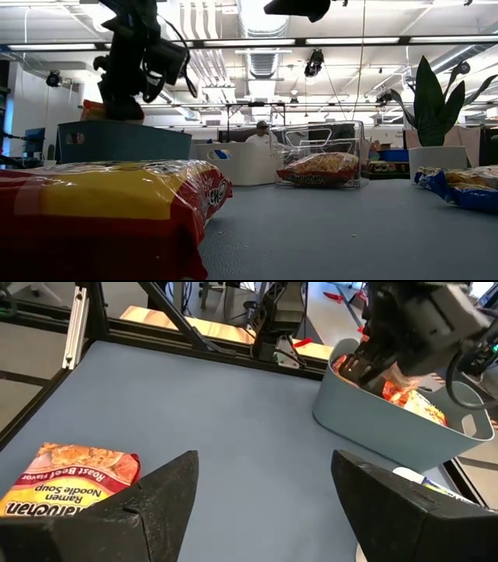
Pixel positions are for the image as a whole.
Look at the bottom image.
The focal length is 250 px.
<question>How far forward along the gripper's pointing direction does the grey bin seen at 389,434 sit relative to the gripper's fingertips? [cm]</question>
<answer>29.3 cm more.</answer>
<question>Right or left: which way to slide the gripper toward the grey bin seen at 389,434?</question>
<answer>From what I can see, right.</answer>
